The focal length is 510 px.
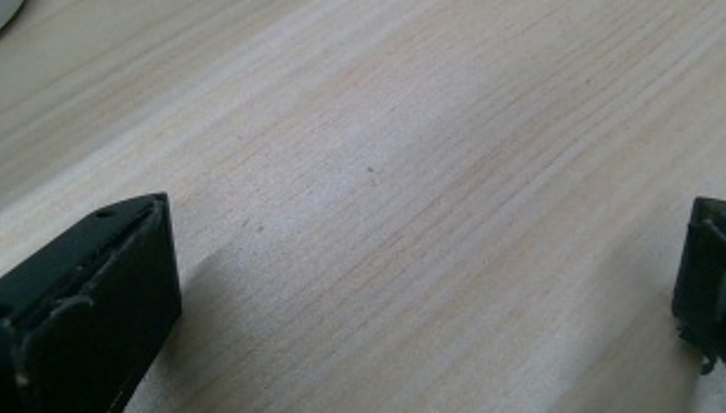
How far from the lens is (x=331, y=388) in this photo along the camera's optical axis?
0.299 ft

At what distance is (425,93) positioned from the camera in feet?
0.38

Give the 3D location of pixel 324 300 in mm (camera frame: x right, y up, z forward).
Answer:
(-7, -18, 98)

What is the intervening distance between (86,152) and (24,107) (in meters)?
0.02

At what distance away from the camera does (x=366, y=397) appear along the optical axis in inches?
3.56

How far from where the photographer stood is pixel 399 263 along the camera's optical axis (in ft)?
0.33

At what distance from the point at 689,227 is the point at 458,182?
43 mm

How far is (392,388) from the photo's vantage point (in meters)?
0.09

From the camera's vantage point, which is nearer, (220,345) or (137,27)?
(220,345)

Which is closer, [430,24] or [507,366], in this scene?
[507,366]

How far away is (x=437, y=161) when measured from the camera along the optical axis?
0.358ft

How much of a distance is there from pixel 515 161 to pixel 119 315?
80 mm

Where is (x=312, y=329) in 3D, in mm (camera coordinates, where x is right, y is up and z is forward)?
(-9, -23, 95)

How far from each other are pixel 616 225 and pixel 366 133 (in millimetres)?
55

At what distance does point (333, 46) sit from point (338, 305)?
63 mm

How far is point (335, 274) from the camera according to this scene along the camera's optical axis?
100mm

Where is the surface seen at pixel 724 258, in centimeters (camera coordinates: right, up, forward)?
(5.4, -0.8, 7.4)

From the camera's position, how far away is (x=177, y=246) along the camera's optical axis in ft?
0.34

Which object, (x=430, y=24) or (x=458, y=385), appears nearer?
(x=458, y=385)

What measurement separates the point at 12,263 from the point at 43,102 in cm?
3.9

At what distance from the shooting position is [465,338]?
9.4 centimetres
